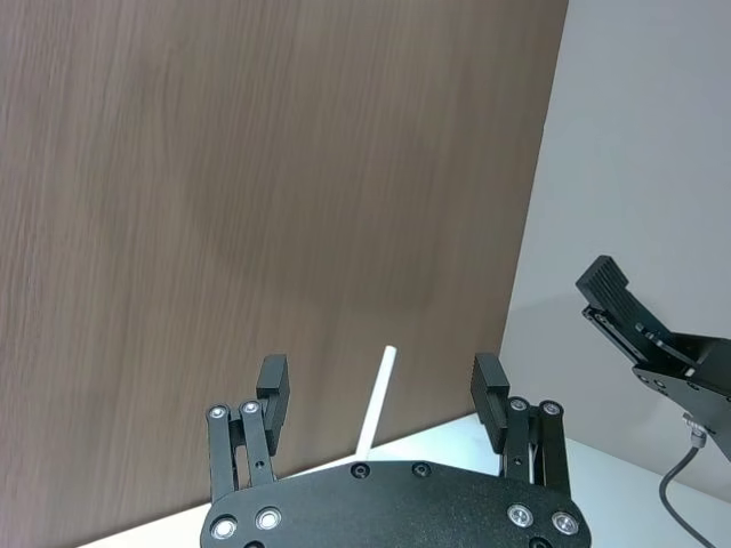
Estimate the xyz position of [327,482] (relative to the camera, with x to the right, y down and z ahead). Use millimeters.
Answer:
(-10, 55, 119)

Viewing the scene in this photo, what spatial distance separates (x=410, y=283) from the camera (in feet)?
1.869

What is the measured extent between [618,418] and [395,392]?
0.340 meters

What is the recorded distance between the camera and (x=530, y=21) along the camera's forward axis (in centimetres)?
61.9

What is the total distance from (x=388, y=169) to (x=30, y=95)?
0.321m

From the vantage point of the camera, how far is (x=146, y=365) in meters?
0.343

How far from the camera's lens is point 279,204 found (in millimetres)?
400

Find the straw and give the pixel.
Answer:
(376, 402)

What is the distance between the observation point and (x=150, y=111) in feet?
1.017

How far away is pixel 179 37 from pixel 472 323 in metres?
0.558

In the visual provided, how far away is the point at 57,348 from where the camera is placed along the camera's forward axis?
0.970 ft

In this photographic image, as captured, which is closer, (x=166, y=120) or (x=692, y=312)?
(x=166, y=120)

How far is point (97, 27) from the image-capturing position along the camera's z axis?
0.915ft

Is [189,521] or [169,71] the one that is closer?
[169,71]

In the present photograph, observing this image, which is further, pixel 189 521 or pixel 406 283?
pixel 406 283

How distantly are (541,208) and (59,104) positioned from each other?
0.655 m

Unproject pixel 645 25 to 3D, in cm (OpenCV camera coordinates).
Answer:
(38.3, -34.1, 60.5)

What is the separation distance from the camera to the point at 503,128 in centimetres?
64.2
